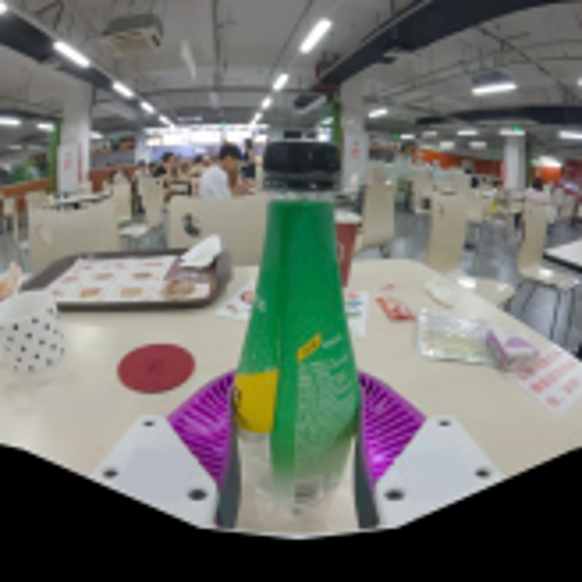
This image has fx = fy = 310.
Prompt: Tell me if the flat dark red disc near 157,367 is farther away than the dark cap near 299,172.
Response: Yep.

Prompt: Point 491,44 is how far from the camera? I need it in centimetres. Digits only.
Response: 266.0

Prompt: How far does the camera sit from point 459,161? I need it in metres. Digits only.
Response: 6.353

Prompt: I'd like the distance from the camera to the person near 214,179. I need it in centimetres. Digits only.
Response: 228.6

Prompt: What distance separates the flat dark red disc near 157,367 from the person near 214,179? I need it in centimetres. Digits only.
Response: 224.5

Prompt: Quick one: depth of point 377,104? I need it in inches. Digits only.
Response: 230.2

